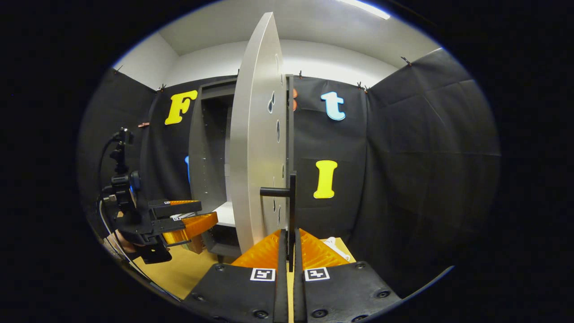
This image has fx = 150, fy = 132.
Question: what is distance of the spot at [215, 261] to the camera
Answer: The spot at [215, 261] sits about 51.4cm away.

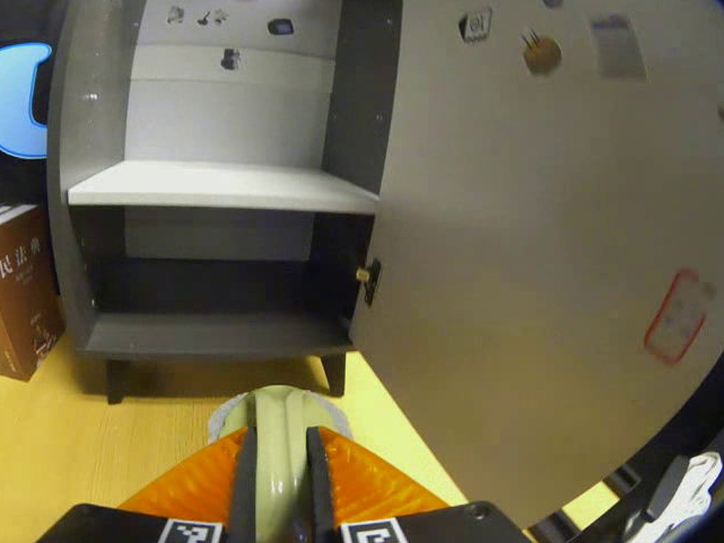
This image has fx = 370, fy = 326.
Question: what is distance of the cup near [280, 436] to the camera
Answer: The cup near [280, 436] sits about 12.5cm away.

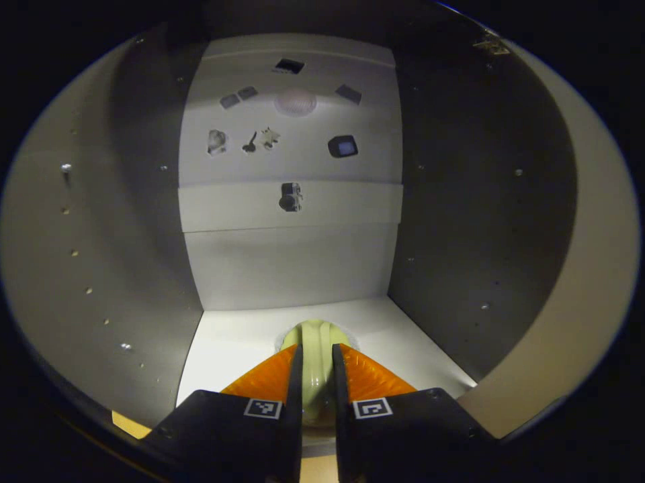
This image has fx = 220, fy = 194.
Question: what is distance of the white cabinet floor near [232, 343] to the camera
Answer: The white cabinet floor near [232, 343] sits about 25.7cm away.

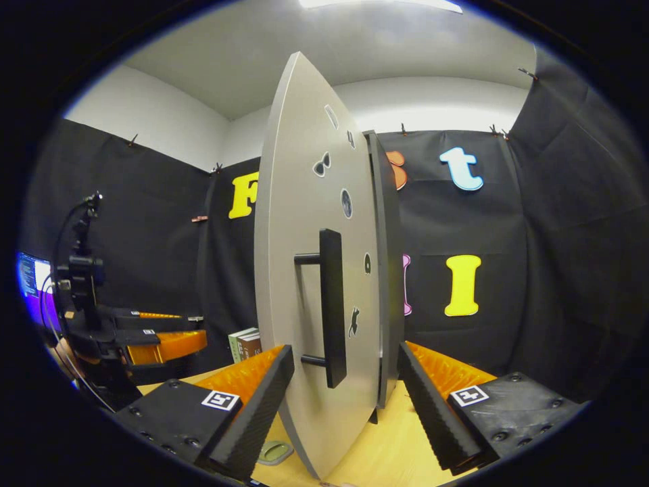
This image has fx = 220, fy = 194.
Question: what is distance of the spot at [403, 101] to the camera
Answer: The spot at [403, 101] sits about 126.0cm away.

